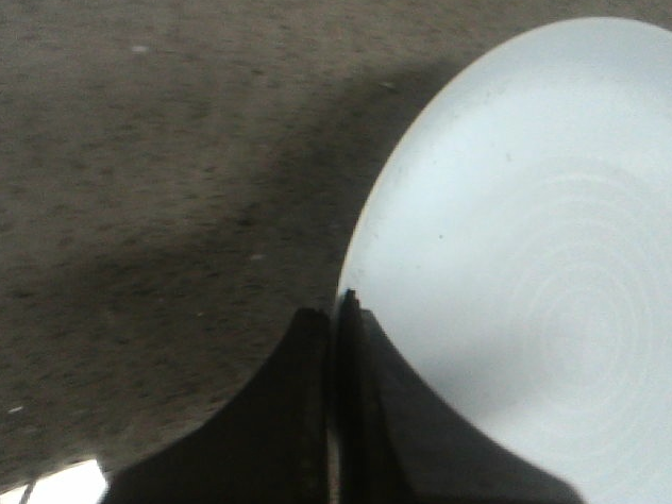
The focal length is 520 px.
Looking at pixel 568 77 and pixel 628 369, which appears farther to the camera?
pixel 628 369

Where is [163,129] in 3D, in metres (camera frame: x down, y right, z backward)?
(-0.050, -0.070, -0.211)

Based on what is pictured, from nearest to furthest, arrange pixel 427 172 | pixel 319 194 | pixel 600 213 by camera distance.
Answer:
pixel 427 172
pixel 600 213
pixel 319 194

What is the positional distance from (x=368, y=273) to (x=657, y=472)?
0.458 ft

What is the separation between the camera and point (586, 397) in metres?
0.190

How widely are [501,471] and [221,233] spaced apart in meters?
0.166

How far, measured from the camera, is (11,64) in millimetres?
197

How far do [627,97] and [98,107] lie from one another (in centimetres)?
19.7

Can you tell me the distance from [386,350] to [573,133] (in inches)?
4.76

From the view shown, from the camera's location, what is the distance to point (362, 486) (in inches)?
3.11

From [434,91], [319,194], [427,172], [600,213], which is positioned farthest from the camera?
[434,91]

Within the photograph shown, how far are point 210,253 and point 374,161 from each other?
8.5cm

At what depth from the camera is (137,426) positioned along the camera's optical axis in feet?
0.647

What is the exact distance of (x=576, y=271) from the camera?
185 millimetres

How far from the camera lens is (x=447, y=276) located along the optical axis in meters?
0.167

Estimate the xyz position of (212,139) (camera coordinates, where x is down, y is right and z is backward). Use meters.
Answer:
(-0.047, -0.052, -0.216)

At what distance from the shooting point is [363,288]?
6.12 inches

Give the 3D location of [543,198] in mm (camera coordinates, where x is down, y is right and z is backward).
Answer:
(-18, 71, -178)

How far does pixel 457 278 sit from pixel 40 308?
5.84 inches

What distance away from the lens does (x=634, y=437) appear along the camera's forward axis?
195mm

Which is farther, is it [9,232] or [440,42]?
[440,42]

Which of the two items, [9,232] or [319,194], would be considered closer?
[9,232]

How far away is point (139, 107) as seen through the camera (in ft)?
0.685
